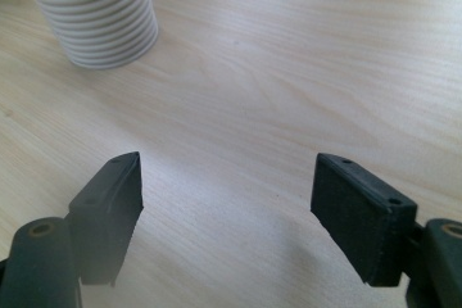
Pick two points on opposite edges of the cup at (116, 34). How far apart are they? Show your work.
Actual size ≈ 6.8 cm
Edge pixels: (54, 34), (157, 34)
Size in the image = 157 - 54 = 103 px
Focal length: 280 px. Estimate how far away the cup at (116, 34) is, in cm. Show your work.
Depth = focal length × actual size / size in the image = 280 × 6.8 / 103 = 18.5 cm
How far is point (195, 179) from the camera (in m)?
0.14
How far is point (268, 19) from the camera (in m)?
0.21
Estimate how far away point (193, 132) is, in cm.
15.9
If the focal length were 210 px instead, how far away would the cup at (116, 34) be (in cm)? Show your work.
Depth = focal length × actual size / size in the image = 210 × 6.8 / 103 = 13.9 cm
